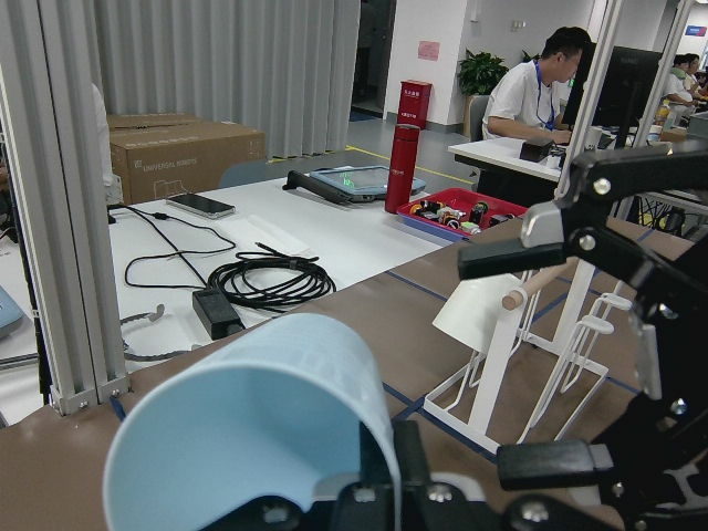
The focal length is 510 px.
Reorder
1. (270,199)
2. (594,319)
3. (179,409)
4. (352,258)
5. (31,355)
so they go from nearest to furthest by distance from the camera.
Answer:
1. (179,409)
2. (594,319)
3. (31,355)
4. (352,258)
5. (270,199)

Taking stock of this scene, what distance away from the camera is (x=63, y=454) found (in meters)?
0.458

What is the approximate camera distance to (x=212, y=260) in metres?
1.003

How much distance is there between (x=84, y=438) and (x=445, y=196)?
44.31 inches

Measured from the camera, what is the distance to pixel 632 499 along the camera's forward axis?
20.3 centimetres

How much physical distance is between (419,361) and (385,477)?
533 millimetres

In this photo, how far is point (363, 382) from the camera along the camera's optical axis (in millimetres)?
147

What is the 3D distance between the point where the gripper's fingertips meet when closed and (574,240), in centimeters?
9.5

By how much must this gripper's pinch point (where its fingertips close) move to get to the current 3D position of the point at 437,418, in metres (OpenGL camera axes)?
(0.075, -0.106, -0.394)

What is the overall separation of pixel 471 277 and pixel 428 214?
1098 mm

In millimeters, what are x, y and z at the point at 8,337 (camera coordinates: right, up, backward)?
(-487, -98, -715)

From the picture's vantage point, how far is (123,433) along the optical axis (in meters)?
0.135

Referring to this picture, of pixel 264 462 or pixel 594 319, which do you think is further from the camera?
pixel 594 319

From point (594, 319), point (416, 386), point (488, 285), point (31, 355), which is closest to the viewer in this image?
point (594, 319)

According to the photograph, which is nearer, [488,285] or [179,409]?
[179,409]

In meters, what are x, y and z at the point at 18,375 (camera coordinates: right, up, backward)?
(-0.424, -0.135, -0.640)

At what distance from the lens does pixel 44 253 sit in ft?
1.375

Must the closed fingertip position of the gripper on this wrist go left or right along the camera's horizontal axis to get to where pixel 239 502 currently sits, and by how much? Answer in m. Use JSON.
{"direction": "left", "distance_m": 0.049}

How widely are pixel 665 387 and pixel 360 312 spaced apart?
56.5 centimetres

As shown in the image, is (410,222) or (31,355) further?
(410,222)

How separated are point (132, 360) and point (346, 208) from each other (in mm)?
766

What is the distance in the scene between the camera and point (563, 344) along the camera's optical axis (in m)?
0.681

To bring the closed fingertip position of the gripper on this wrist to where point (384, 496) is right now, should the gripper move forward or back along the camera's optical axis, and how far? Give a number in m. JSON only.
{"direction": "back", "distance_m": 0.047}

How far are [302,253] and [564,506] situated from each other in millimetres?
972

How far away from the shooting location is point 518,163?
6.371 feet

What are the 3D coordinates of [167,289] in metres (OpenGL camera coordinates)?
(-0.328, -0.038, -0.890)

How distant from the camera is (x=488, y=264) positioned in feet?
0.640
